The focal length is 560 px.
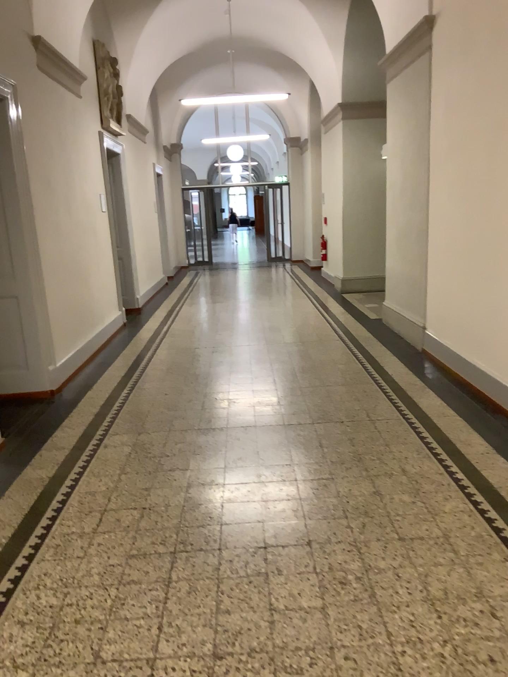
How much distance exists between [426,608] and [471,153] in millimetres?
3305

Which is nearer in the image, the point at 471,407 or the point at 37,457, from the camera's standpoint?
the point at 37,457

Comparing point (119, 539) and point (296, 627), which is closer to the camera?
point (296, 627)

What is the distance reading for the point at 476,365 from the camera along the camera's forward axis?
4406 millimetres

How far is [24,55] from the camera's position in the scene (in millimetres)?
4469

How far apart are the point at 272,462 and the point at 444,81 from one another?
3.19 metres

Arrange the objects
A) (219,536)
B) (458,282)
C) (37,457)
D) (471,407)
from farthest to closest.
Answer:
(458,282) → (471,407) → (37,457) → (219,536)

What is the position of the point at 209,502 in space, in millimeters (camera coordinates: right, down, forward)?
(-236, 853, 2896)

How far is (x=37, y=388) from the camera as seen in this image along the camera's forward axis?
15.4 ft

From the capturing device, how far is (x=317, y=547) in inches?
97.2

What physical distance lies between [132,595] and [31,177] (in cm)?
357

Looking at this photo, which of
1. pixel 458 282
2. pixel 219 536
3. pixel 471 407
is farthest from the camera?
pixel 458 282

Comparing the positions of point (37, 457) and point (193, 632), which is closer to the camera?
point (193, 632)

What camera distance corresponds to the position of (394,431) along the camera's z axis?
3684 mm

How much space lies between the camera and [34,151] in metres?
4.73

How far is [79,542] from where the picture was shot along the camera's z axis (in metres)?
2.59

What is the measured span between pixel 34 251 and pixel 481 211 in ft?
11.4

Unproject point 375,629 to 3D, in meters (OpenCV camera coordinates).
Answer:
(0.42, 1.03, 1.98)

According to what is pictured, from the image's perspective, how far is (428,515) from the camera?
2.67 m

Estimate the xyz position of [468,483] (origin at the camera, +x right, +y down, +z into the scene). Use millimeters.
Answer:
(1117, 773, 2955)

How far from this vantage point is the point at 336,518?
269 cm

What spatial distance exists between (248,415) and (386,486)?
137 centimetres

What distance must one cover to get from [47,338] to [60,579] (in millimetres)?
2775
